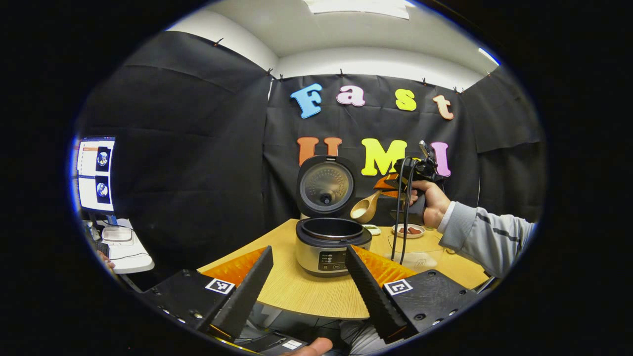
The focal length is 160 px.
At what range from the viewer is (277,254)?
1.621 feet

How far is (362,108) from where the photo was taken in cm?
103.7

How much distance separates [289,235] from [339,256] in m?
0.404

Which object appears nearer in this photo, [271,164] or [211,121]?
[211,121]

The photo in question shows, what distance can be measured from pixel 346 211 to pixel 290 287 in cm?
35.5

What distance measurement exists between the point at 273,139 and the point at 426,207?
1.100m

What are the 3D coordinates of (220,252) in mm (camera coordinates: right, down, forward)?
(-631, 560, 784)

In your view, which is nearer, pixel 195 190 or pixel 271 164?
pixel 195 190

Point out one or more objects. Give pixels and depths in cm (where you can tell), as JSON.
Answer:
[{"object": "wooden spoon", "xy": [366, 207]}, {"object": "monitor", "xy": [93, 174]}, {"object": "open rice cooker", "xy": [332, 240], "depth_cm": 37.4}]

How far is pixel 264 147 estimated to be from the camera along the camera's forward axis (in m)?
1.128

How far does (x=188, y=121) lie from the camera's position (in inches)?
23.87

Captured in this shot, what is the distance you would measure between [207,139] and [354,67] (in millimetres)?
1505

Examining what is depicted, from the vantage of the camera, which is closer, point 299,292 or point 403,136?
point 299,292

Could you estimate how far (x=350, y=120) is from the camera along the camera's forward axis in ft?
3.459

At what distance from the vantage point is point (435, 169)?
0.280 meters

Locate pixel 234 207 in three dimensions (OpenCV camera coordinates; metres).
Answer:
(-0.537, 0.227, 0.922)

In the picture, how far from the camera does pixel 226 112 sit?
32.62 inches

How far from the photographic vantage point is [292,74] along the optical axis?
1368 millimetres
